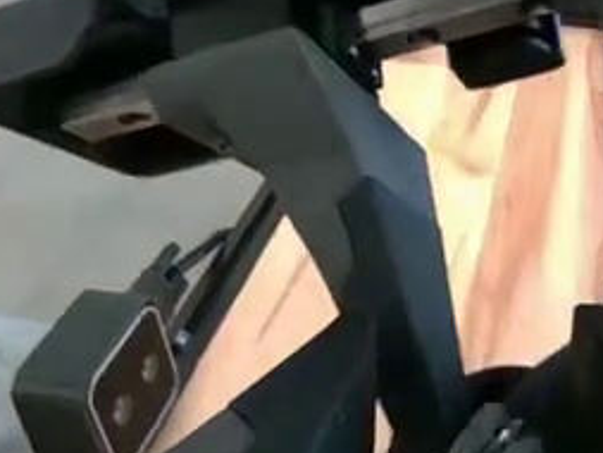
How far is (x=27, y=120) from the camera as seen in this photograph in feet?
0.482

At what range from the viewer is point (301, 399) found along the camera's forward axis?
0.249 ft

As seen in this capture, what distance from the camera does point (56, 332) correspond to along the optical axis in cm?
25.7

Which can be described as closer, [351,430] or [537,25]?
[351,430]

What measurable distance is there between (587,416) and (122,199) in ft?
5.514

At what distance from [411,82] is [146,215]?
48.44 inches

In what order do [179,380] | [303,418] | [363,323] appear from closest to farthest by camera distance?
1. [303,418]
2. [363,323]
3. [179,380]

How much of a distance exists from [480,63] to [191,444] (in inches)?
4.22

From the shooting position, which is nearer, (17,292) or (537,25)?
(537,25)

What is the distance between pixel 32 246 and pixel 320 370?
1594 mm

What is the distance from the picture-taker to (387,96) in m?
0.484

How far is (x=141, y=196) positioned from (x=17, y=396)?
150.3cm

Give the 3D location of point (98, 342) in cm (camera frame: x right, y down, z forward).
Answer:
(-6.2, 3.6, 25.1)

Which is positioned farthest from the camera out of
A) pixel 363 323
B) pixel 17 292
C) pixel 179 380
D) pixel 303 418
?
pixel 17 292

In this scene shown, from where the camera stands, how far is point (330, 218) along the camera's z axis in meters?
0.117

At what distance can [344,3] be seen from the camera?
0.132 m

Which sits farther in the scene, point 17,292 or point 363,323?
point 17,292

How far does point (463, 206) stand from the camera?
0.389 m

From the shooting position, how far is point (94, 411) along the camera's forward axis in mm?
241

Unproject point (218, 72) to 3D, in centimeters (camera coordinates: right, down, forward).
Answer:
(-1.2, -2.3, 11.7)

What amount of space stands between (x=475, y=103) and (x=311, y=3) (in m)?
0.364

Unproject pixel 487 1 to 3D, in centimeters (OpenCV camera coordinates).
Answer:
(3.1, -3.8, 12.5)

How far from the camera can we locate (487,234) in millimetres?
370
